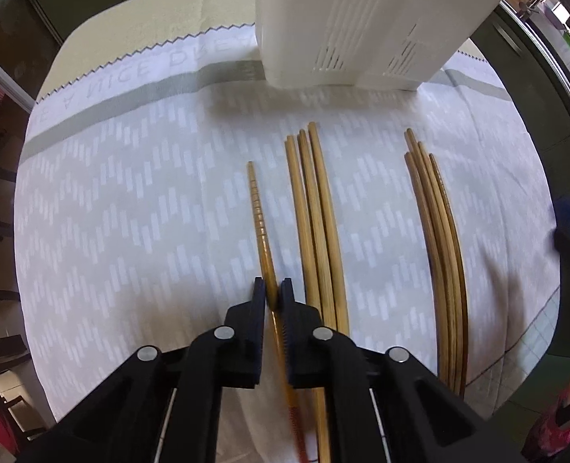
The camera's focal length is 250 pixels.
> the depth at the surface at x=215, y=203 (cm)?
13.1 centimetres
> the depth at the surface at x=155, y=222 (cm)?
12.6 centimetres
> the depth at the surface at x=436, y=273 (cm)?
14.1 centimetres
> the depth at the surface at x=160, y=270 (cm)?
12.2 centimetres
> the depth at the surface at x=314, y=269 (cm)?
13.2 centimetres
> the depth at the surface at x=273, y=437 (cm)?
11.5 centimetres
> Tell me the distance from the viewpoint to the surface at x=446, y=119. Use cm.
16.3 centimetres
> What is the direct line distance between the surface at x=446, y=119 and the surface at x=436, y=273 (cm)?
13.2 centimetres
